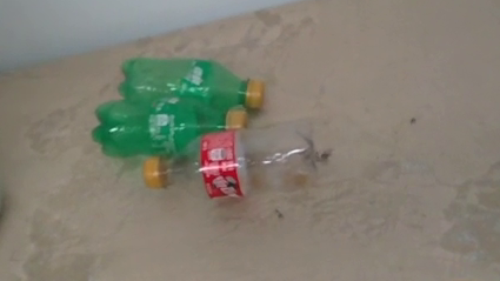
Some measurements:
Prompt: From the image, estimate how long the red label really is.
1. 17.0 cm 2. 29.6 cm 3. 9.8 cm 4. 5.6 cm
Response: 4. 5.6 cm

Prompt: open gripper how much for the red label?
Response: 3.3 cm

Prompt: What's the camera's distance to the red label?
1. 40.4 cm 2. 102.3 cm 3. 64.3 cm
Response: 1. 40.4 cm

